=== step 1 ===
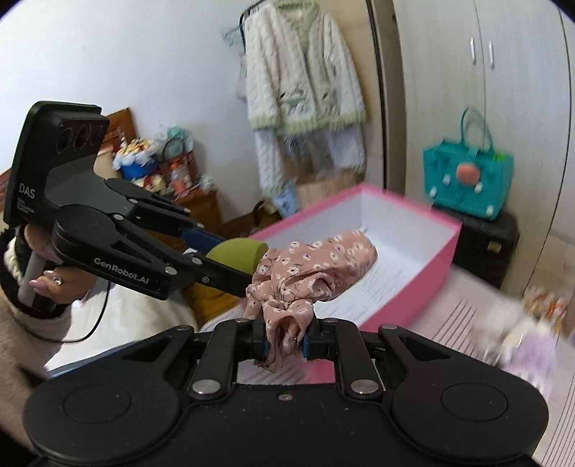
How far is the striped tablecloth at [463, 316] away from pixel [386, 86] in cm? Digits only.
116.0

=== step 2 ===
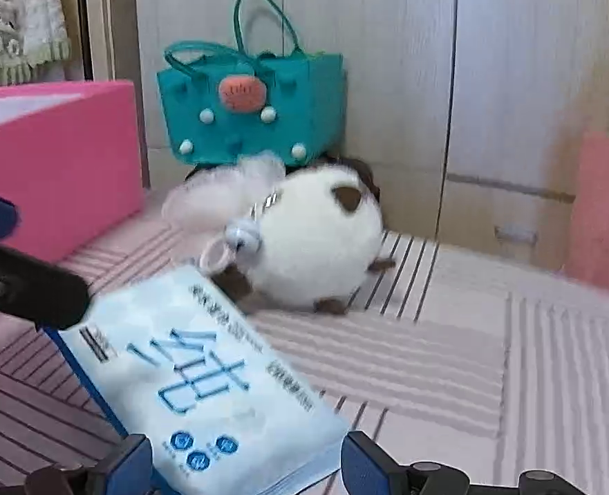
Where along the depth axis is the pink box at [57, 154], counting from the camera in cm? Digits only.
31.5

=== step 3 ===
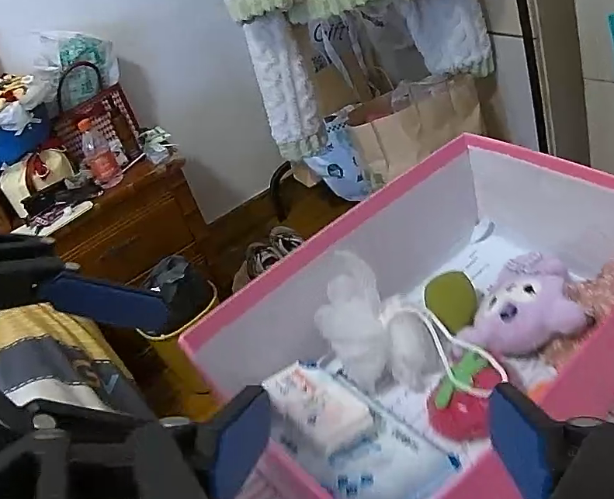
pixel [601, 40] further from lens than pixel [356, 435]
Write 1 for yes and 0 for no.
1

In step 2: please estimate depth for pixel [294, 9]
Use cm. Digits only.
100.9

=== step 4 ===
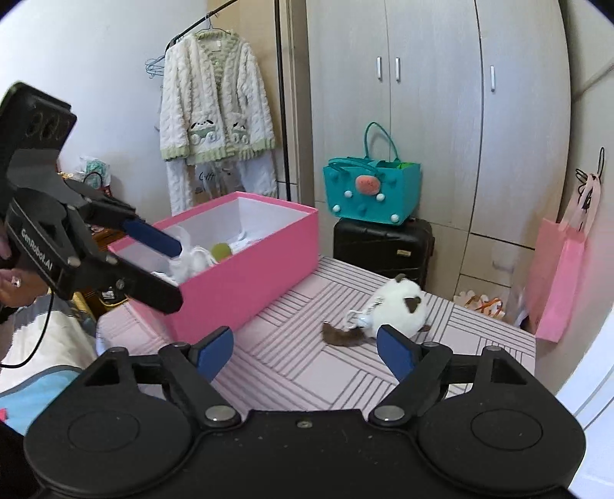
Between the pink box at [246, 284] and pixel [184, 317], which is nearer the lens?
pixel [184, 317]

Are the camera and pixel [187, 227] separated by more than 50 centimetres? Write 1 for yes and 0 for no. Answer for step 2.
0

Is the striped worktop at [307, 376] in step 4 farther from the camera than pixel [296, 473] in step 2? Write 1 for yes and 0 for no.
1

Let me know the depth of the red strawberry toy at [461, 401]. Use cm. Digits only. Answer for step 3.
35.5

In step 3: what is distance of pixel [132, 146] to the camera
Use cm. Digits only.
141.6

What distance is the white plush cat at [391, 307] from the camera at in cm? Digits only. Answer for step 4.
32.6

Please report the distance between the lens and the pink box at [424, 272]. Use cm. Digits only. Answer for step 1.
28.1

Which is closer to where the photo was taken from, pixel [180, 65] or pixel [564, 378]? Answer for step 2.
pixel [564, 378]

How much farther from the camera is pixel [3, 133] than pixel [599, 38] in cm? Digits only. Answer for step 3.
26.7

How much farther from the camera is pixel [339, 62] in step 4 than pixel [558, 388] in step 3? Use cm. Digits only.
67.9

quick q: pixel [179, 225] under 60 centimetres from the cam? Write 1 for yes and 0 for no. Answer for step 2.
1

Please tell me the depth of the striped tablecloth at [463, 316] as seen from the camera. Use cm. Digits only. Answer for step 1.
33.3

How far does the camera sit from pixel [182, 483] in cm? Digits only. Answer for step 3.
7.6

